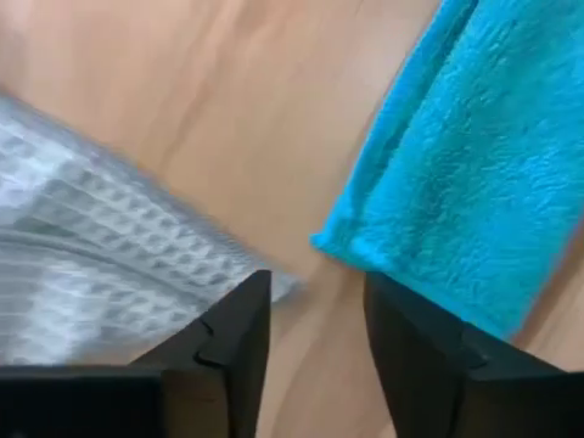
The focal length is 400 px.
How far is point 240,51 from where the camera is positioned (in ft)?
0.49

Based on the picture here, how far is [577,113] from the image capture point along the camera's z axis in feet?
0.46

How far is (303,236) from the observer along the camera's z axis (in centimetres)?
15.7

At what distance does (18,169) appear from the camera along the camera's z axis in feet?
0.43

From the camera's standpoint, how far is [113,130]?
0.15m

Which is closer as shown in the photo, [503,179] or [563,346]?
[503,179]

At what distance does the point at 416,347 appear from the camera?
2.88 inches

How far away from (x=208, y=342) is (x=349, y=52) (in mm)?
123

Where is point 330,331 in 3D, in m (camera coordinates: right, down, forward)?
(0.016, 0.046, 0.162)

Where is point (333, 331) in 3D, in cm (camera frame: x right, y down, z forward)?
(1.7, 4.6, 16.2)

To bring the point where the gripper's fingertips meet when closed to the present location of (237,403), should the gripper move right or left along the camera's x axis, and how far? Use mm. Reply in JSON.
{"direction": "left", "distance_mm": 18}

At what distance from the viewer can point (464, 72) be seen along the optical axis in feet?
0.44

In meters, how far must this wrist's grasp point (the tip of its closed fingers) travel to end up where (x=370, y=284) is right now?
0.01

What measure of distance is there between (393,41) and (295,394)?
147 millimetres

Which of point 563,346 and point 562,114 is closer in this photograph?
point 562,114

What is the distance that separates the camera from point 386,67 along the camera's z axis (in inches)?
5.90

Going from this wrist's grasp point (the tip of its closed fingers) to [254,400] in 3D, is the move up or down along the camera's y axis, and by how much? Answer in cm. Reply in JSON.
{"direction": "down", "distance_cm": 1.8}

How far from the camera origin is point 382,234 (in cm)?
14.0

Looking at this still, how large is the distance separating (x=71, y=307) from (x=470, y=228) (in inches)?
5.78

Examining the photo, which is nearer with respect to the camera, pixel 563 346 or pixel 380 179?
pixel 380 179

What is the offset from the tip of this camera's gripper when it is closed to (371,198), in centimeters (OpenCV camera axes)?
(1.9, -2.7, 3.1)

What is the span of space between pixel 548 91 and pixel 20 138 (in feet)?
0.60

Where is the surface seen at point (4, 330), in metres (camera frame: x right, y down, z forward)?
(-0.102, 0.040, 0.137)

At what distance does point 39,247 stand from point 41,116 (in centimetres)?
4.7

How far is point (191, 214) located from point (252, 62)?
0.06 meters
